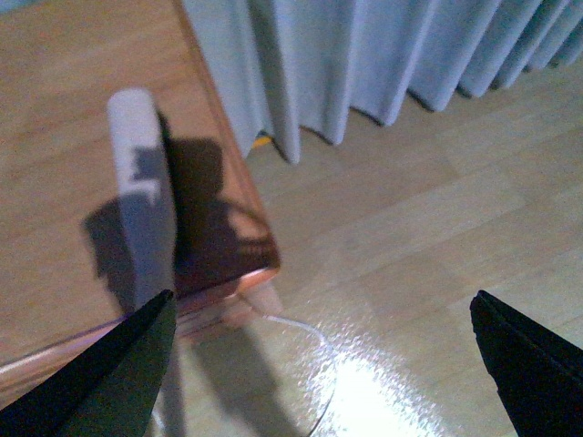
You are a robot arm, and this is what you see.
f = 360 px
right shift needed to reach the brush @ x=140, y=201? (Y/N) N.
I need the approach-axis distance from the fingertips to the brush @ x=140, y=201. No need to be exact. 0.16 metres.
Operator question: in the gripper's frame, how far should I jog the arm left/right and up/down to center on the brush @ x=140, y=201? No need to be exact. Left: 0.12 metres / down: 0.05 metres.
